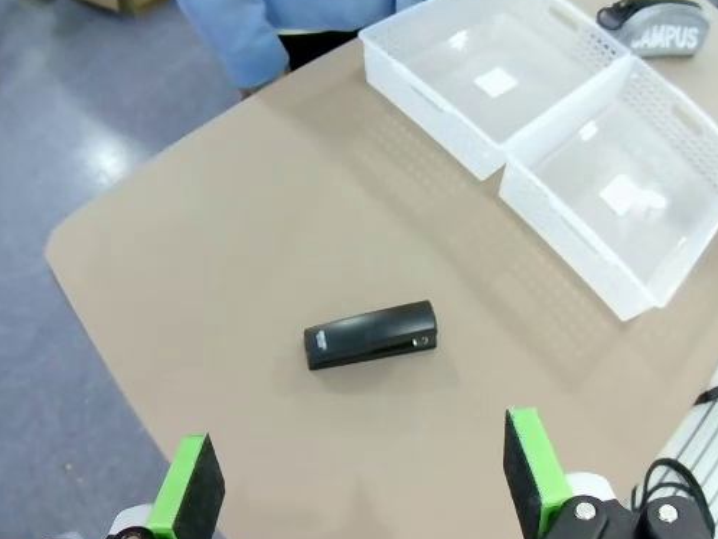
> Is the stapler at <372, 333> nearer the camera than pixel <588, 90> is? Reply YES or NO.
YES
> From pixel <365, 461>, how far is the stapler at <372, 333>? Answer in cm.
~11.4cm
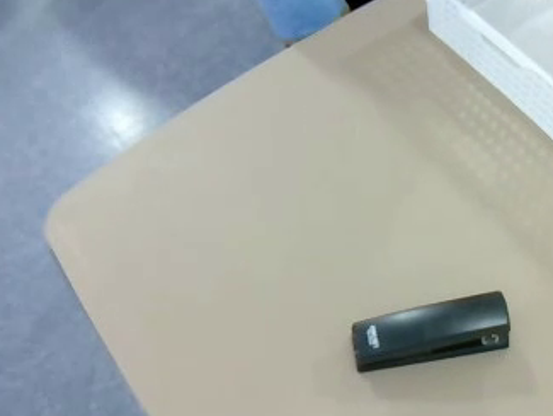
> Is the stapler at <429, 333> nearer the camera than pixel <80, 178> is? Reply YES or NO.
YES
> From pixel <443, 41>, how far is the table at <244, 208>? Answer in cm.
~26.8cm
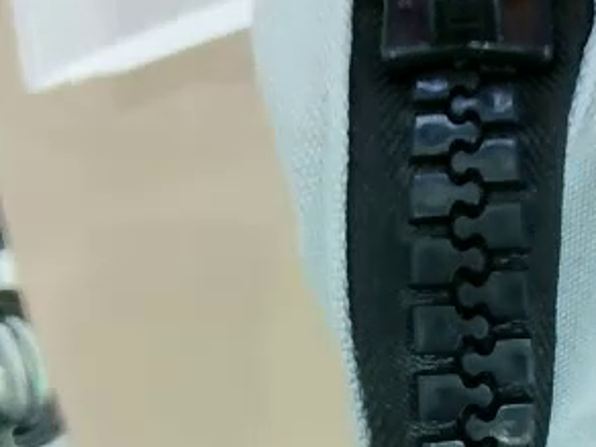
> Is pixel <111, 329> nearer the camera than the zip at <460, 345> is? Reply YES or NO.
NO
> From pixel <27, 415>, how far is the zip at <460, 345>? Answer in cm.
~61.8cm
